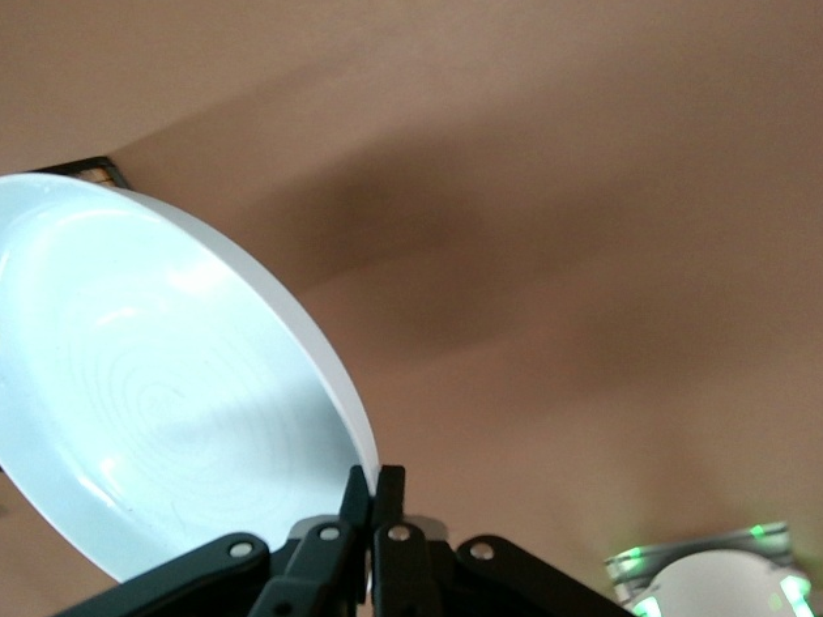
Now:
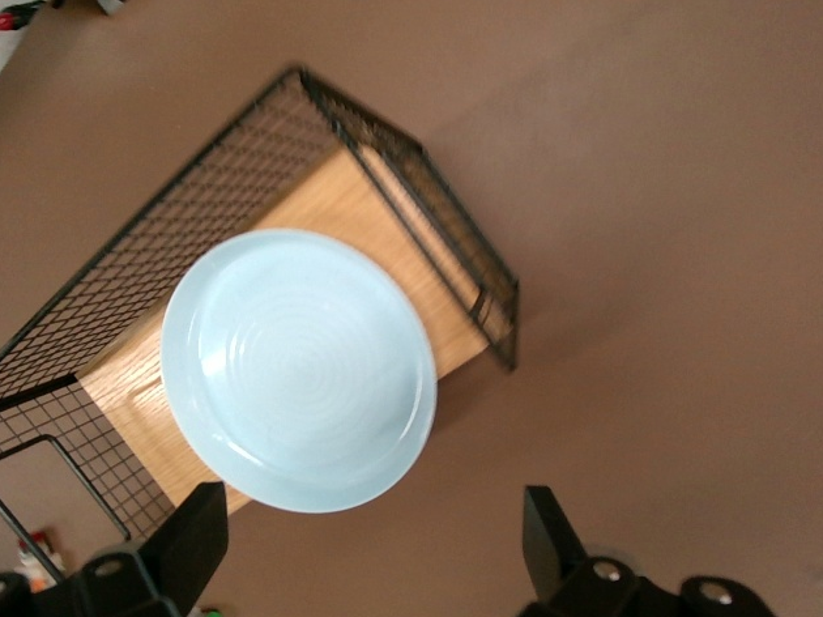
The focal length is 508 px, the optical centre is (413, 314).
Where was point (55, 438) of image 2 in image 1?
out of view
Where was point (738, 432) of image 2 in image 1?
[382, 431]
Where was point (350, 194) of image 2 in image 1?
out of view
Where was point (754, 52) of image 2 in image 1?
[396, 136]
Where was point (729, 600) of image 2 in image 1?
on the gripper
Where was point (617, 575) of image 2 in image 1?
on the gripper
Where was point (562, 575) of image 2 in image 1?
on the gripper
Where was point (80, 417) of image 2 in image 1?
out of view
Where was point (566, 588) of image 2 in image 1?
on the gripper
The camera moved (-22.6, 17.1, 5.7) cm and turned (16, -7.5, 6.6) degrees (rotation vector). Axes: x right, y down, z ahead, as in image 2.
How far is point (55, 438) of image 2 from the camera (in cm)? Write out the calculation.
Same point in image 1: out of view, so can't triangulate
Estimated depth ≈ 57.2 cm
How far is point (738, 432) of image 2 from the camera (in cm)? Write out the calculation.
Same point in image 1: (382, 431)
Lens distortion: small
Corrected for the turn = (382, 431) rotated by (-16, 7.5, -6.6) degrees = (473, 595)
Parallax in x = 473 - 738 = -265 px
Pixels from centre = 473 - 413 = 60 px
Depth = (focal length × move right - pixels from centre × move ahead) / parallax = (508 × (-22.6) - 60 × 5.7) / (-265) = (-11480.8 - 342) / (-265) = -11822.8 / (-265) = 44.6 cm
